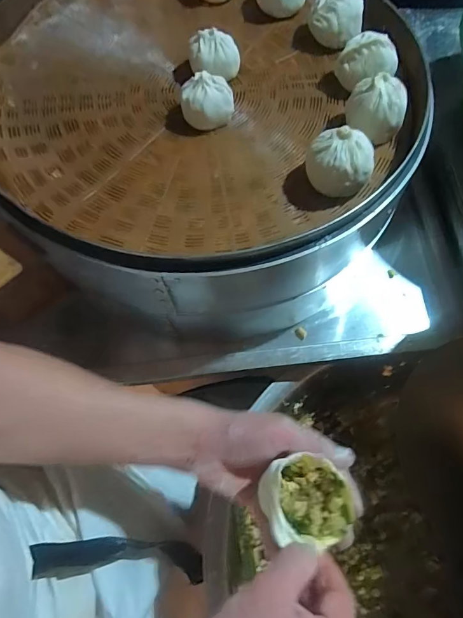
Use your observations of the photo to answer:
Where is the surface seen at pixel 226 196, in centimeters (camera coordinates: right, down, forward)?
(-0.3, -11.5, 42.2)

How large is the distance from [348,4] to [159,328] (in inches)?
17.42

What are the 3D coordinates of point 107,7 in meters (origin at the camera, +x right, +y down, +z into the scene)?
(-0.157, -0.390, 0.560)

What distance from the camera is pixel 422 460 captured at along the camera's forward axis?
1.874ft

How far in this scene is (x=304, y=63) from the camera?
1.626 ft

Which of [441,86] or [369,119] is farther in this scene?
[441,86]

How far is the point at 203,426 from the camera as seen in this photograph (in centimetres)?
34.6

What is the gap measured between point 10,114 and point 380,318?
1.603ft

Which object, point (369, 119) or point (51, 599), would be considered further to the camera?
point (369, 119)

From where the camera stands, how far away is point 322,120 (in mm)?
465

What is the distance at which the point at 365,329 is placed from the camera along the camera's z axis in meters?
0.52

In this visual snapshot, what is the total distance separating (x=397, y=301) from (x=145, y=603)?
1.471 ft

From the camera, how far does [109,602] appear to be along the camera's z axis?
1.242 feet

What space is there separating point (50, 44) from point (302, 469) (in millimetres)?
563

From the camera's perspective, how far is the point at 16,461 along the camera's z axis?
34.6cm

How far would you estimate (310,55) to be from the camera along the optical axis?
19.70 inches

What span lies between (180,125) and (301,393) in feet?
1.16

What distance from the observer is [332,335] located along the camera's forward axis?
1.706ft

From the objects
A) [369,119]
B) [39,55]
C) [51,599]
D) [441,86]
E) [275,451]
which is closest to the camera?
[275,451]

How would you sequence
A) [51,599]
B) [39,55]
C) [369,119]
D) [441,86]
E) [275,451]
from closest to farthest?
[275,451] → [51,599] → [369,119] → [39,55] → [441,86]

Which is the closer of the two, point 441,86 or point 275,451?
point 275,451

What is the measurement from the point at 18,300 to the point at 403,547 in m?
0.59

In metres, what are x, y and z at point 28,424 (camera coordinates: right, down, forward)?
(-0.156, 0.090, 0.337)
